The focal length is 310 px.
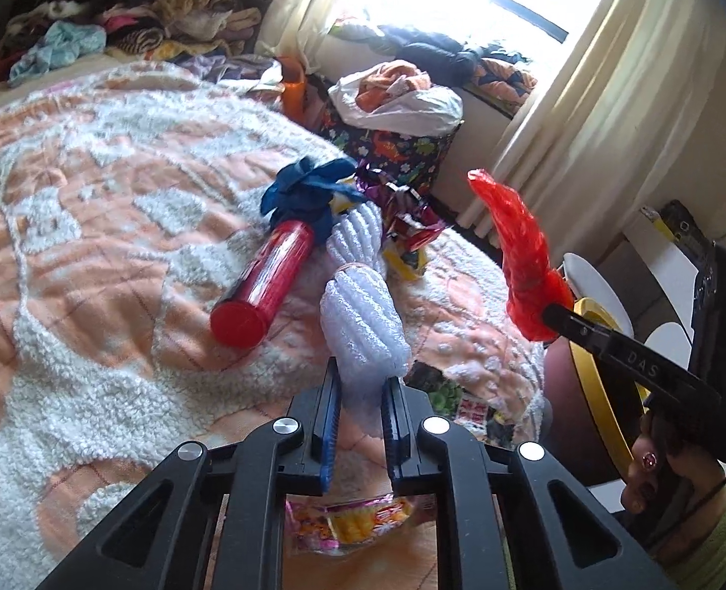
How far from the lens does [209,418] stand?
0.121 metres

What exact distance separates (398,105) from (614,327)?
91.8 cm

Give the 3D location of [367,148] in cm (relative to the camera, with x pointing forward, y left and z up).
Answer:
(102.2, -1.9, 52.4)

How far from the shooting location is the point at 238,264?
0.602 feet

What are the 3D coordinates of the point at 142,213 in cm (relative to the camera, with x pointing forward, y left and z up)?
(17.3, 15.5, 5.8)

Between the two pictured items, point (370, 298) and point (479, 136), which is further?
point (479, 136)

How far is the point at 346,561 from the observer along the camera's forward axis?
3.83 inches

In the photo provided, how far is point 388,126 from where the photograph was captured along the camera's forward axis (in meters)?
0.931

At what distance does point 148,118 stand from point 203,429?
36.5cm

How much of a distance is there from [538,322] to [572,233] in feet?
3.997

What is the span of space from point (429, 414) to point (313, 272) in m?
0.147

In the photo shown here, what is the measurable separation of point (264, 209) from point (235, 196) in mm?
33

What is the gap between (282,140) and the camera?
31.5 centimetres

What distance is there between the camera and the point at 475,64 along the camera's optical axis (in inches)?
40.51

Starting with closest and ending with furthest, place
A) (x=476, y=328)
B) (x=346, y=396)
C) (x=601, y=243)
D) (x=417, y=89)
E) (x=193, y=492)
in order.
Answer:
(x=193, y=492) → (x=346, y=396) → (x=476, y=328) → (x=417, y=89) → (x=601, y=243)

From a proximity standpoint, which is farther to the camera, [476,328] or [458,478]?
[476,328]

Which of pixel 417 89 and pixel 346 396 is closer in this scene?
pixel 346 396

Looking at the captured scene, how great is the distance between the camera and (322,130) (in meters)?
1.113

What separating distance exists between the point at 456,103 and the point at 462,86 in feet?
0.831

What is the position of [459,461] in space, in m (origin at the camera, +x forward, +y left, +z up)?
(0.063, -0.023, -0.039)

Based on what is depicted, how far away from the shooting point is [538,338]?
21.3cm

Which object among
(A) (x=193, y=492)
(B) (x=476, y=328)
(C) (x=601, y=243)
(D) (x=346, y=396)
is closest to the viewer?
(A) (x=193, y=492)

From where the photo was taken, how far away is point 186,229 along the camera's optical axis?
183 millimetres
